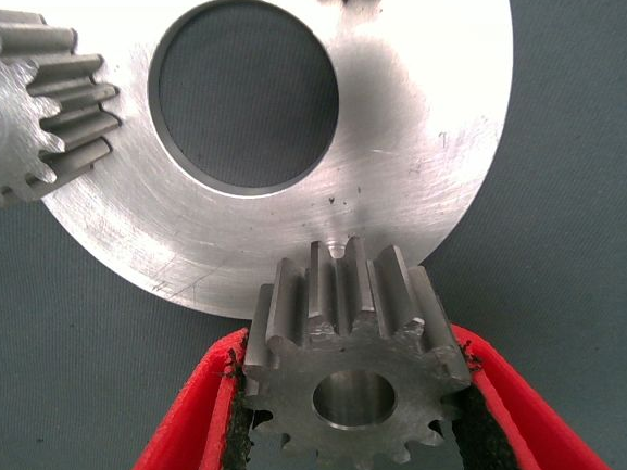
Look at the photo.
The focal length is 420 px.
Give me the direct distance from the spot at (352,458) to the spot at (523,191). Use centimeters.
8.9

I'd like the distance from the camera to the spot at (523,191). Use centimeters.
12.4

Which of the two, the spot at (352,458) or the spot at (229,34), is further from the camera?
spot at (229,34)

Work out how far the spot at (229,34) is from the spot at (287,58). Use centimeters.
1.6

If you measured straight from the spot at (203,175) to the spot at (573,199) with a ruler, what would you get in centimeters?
11.0

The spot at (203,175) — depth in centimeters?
12.2

